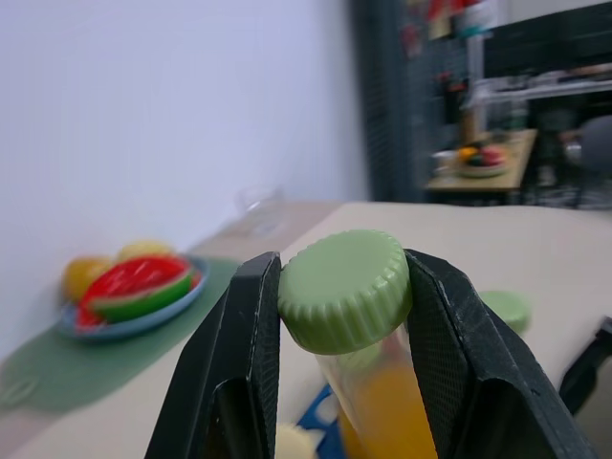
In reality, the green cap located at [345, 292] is 1.1in wide.
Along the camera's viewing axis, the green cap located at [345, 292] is 3.1in out.
